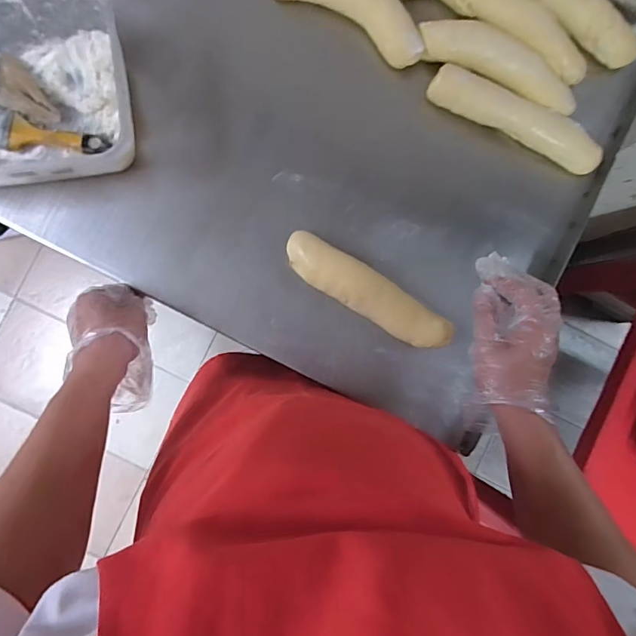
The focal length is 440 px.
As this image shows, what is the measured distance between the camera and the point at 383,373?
0.582 meters

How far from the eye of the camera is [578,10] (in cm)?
56.5

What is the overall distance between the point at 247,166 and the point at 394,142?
0.193 meters

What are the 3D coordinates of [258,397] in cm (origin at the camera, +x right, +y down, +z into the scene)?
(-6.4, 8.7, 46.9)

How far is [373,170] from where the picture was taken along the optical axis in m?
0.569

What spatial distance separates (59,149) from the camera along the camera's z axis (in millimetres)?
533

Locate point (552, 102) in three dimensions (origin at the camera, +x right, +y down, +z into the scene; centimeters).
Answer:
(29.6, -27.2, 55.4)

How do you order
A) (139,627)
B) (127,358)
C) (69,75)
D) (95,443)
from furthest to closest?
1. (69,75)
2. (127,358)
3. (95,443)
4. (139,627)

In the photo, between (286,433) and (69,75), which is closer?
(286,433)

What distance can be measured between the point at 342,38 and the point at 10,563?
2.138 ft

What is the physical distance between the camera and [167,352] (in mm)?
1365

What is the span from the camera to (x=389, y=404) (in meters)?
0.577

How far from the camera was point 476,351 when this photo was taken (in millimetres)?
434

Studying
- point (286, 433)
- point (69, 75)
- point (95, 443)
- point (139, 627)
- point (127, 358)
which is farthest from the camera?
point (69, 75)

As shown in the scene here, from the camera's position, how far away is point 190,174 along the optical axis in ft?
1.795

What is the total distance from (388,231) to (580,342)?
130.7 cm

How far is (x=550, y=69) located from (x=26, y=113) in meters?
0.658

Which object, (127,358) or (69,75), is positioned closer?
(127,358)

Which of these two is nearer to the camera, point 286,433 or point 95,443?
point 286,433

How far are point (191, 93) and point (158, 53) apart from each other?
0.245 feet

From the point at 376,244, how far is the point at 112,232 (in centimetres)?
33.4

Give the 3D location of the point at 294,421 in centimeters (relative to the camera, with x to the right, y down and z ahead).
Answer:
(-2.0, 9.0, 37.8)

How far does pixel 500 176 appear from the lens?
0.582 meters
